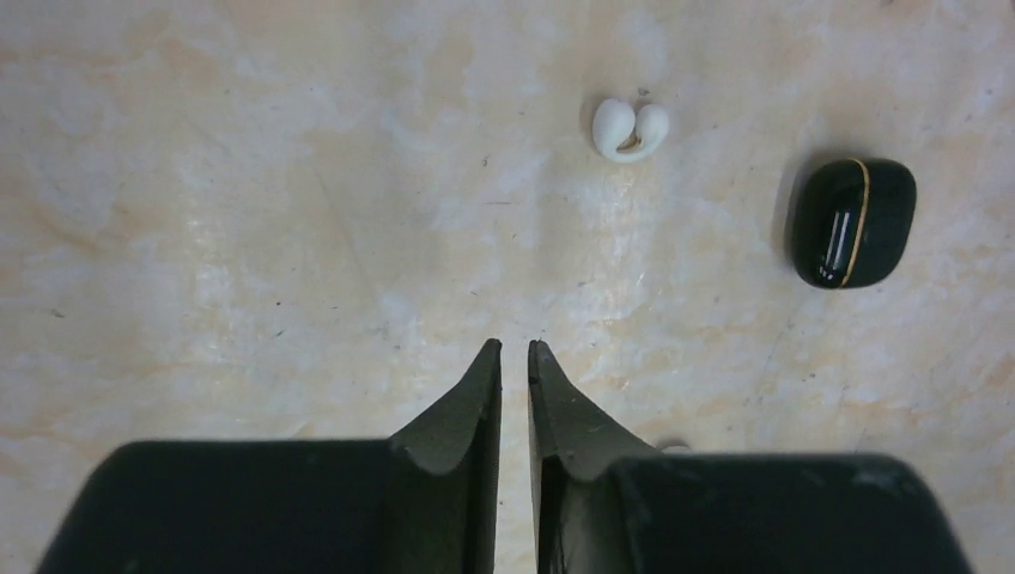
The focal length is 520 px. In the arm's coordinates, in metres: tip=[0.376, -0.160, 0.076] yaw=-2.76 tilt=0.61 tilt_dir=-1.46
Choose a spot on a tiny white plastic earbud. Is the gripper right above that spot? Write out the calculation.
Tiny white plastic earbud: pixel (628, 136)
Spot straight below the gripper: (488, 293)
Offset right in the image ≈ 0.052 m
Offset up in the image ≈ 0.060 m
Image right, in the arm's axes = (cos(yaw), sin(yaw)) = (cos(-2.76), sin(-2.76)) = (-0.928, -0.372)
Image up, in the arm's axes = (-sin(yaw), cos(yaw)) = (0.372, -0.928)
Move = offset right × image right + offset up × image up = 0.052 × (-0.928, -0.372) + 0.060 × (0.372, -0.928) = (-0.026, -0.075) m
New position = tip + move = (0.376, -0.160) + (-0.026, -0.075) = (0.350, -0.235) m
Length of the move = √((-0.026)² + (-0.075)²) = 0.079 m
Lined up (within 0.02 m)? 0.079 ≥ 0.02, so no
